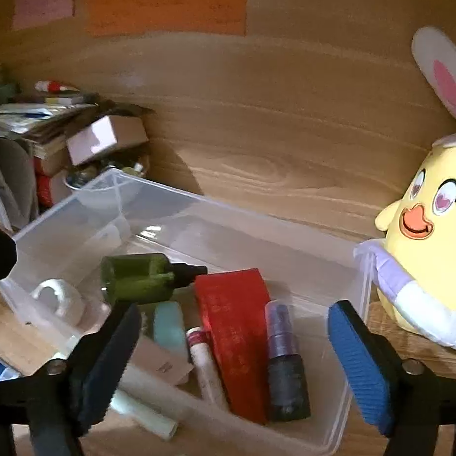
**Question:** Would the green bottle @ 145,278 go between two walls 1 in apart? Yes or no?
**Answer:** no

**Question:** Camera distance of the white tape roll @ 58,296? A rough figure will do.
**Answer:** 8 in from the camera.

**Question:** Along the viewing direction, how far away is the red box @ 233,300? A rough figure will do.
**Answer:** 9 in from the camera.

